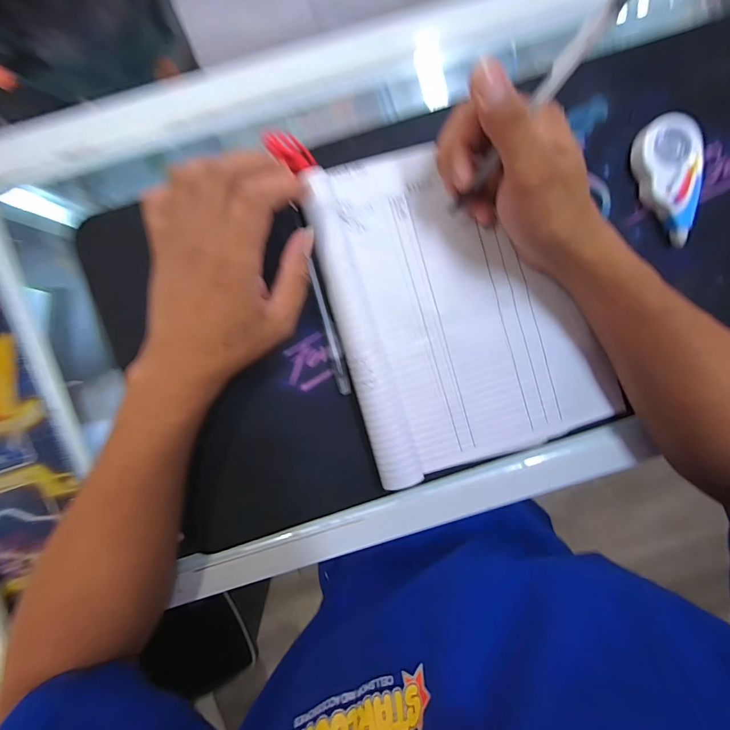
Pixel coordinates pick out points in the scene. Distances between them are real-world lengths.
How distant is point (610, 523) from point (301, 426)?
150.8 cm

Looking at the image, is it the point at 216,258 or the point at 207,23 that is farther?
the point at 207,23

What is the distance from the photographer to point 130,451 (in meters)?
0.25

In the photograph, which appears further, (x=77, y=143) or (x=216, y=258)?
(x=77, y=143)

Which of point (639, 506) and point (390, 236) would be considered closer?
point (390, 236)

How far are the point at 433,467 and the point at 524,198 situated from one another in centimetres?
20.7

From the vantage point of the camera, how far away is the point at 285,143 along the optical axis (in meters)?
0.29

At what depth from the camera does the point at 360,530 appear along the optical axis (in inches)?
12.88

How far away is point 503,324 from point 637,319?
0.289 feet

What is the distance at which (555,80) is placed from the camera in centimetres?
20.6

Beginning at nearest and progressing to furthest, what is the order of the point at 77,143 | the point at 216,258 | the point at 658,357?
the point at 216,258 → the point at 658,357 → the point at 77,143

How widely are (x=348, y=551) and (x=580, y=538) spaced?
1524 millimetres

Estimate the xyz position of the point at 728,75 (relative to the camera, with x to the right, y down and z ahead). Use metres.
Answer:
(0.286, -0.228, 0.296)

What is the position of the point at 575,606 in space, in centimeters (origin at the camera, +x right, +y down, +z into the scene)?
(13.9, 15.9, 24.8)

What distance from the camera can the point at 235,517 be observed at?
1.065ft

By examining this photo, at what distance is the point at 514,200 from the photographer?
0.23 meters

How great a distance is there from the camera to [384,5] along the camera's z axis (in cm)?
129.5

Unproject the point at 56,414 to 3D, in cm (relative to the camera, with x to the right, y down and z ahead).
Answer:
(-25.5, 4.1, 31.1)

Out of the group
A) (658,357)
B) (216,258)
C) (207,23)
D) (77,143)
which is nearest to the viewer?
(216,258)

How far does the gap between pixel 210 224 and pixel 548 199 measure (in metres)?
0.20

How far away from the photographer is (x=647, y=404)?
28.9 centimetres

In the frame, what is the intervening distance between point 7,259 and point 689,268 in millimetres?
561

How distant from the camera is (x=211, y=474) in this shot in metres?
0.32
